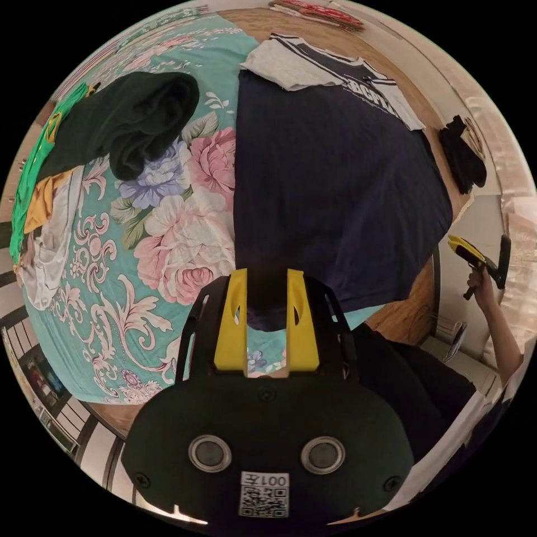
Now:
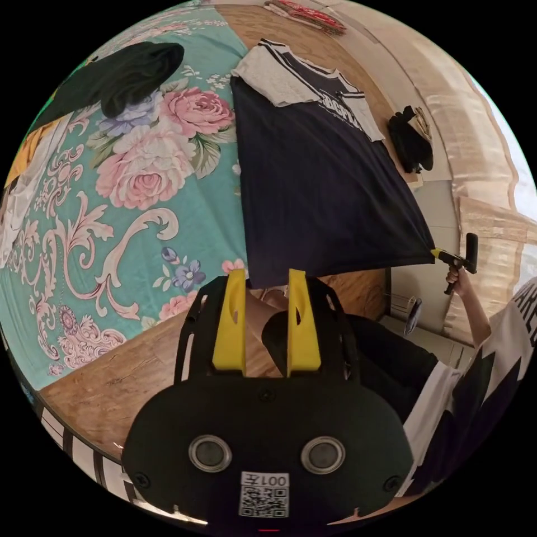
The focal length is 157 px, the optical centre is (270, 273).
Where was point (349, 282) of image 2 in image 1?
[397, 305]
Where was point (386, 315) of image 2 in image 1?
[430, 335]
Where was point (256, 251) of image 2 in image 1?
hidden
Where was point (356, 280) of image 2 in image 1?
[404, 302]
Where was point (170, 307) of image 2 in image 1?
hidden
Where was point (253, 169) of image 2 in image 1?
[317, 252]
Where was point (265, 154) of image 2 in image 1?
[330, 229]
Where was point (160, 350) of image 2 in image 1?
hidden
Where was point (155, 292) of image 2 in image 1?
hidden
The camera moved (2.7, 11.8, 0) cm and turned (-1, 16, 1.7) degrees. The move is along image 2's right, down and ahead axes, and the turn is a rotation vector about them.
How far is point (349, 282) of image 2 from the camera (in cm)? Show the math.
In image 1: (397, 305)
Lens distortion: too large to triangulate
Depth ≈ 115.1 cm
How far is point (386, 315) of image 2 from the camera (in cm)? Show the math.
In image 1: (430, 335)
Lens distortion: too large to triangulate
Depth ≈ 153.9 cm
